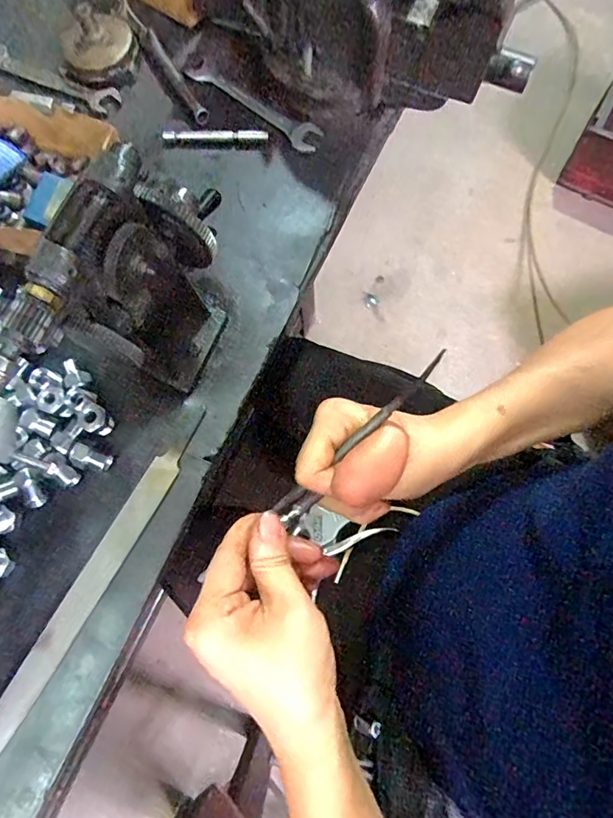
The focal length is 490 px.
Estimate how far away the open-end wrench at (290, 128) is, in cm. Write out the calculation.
Edges: (192, 63), (317, 147)
Actual size parallel to the image plane ≈ 15.7 cm
Size in pixels = √((317 - 192)² + (147 - 63)²) = 151 px
Distance = focal length · actual size / size in pixels = 490 · 15.7 / 151 = 50.9 cm
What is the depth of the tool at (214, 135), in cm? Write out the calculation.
Edges: (161, 136), (268, 136)
Actual size parallel to the image plane ≈ 10.9 cm
Size in pixels = 268 - 161 = 107 px
Distance = focal length · actual size / size in pixels = 490 · 10.9 / 107 = 49.9 cm
